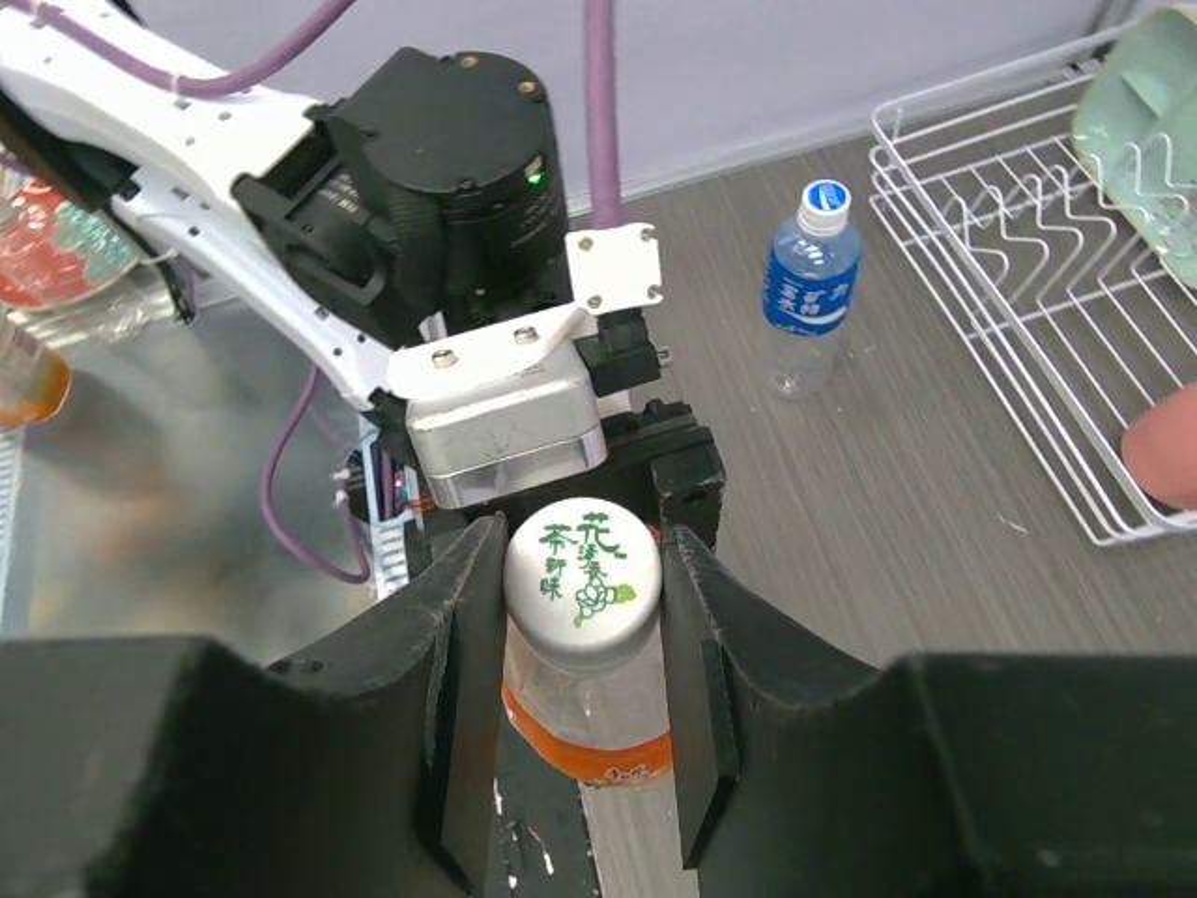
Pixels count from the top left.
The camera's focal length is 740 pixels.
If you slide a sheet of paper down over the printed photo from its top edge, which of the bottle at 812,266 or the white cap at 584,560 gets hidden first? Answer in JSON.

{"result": "the bottle"}

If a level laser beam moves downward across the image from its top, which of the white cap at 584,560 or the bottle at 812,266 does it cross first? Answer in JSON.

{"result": "the bottle"}

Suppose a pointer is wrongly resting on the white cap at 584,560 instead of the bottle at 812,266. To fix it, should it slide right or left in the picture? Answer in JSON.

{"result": "right"}

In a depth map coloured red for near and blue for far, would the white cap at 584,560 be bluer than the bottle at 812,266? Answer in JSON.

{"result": "no"}

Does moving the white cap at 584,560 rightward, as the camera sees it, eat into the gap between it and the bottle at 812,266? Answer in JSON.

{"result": "yes"}

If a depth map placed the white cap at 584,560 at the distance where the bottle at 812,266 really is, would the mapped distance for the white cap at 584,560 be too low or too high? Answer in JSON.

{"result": "too high"}

